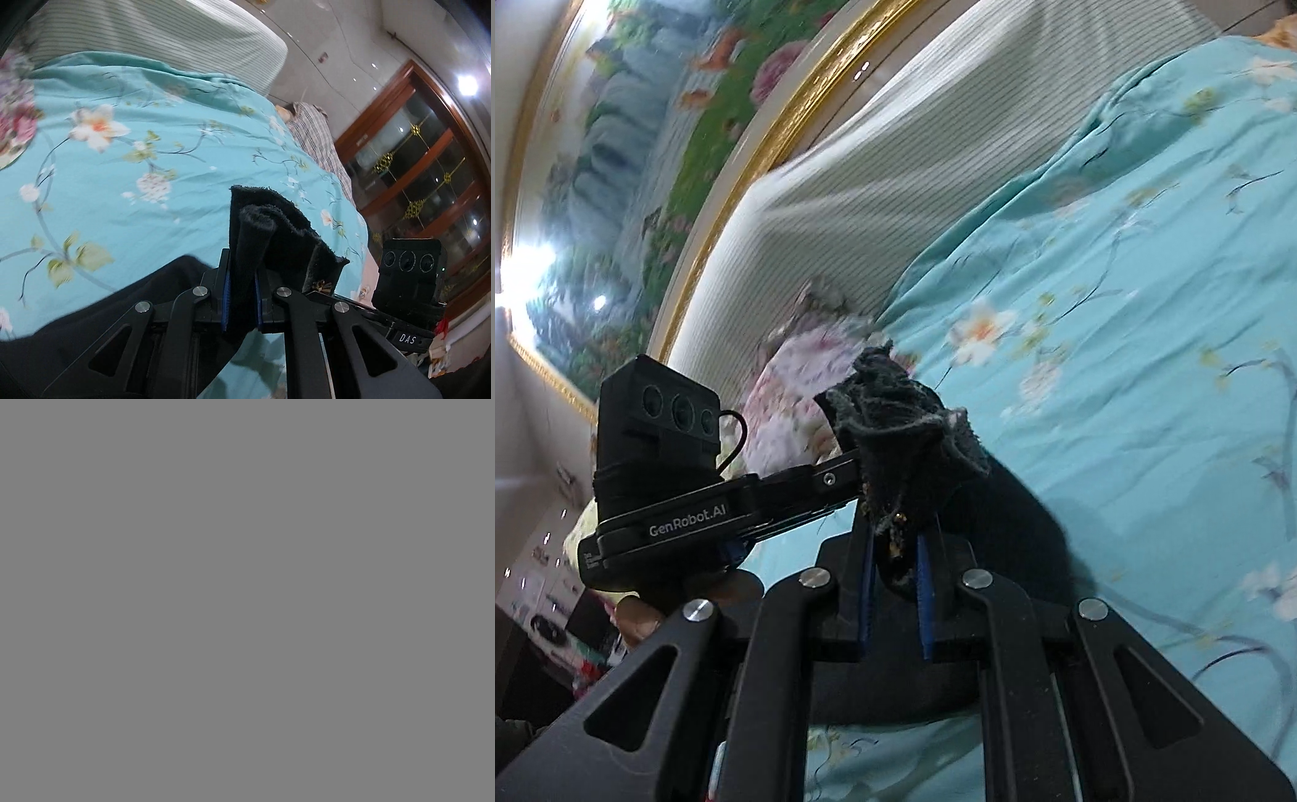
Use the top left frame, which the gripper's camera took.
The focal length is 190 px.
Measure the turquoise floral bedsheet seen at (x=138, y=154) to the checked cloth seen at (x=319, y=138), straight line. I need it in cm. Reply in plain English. The vector from the turquoise floral bedsheet seen at (x=138, y=154) to the checked cloth seen at (x=319, y=138) has a length of 138.8 cm.
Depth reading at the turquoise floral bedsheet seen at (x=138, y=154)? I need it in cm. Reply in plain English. The camera's distance to the turquoise floral bedsheet seen at (x=138, y=154) comes out to 25.4 cm.
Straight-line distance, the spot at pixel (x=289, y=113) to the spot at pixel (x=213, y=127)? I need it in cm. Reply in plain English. The segment joining the spot at pixel (x=289, y=113) and the spot at pixel (x=213, y=127) has a length of 111.8 cm.
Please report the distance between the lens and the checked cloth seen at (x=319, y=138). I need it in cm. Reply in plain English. The camera's distance to the checked cloth seen at (x=319, y=138) comes out to 132.0 cm.
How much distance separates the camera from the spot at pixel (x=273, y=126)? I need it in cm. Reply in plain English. The spot at pixel (x=273, y=126) is at a depth of 60.3 cm.
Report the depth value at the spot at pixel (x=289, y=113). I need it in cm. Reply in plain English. The distance from the camera to the spot at pixel (x=289, y=113) is 126.9 cm.
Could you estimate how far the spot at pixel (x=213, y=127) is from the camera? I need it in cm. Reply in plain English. The spot at pixel (x=213, y=127) sits 38.3 cm from the camera.
